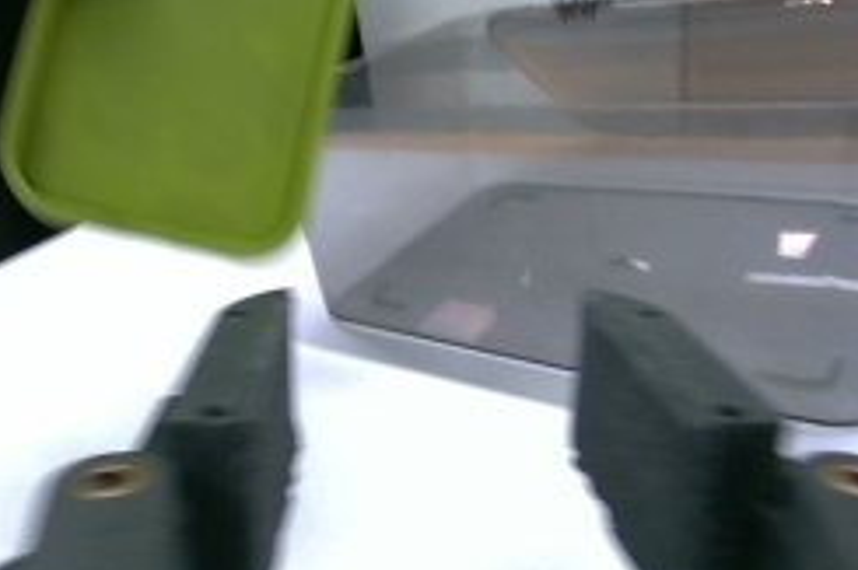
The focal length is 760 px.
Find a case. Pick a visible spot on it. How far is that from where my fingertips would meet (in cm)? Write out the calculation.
Where the fingertips would meet: pixel (430, 347), depth ≈ 11.2 cm
Case: pixel (180, 57), depth ≈ 19.0 cm
Ahead = object depth - fingertip depth = 19.0 - 11.2 = 7.8 cm
Right of the fingertips ≈ -5.6 cm
Down from the fingertips ≈ -6.8 cm
Distance = √(ahead² + right² + down²) = √(7.8² + (-5.6)² + (-6.8)²) = 11.8 cm
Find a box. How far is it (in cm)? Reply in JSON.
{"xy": [681, 236], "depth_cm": 21.8}
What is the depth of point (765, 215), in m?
0.200
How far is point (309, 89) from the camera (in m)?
0.193
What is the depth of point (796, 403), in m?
0.222
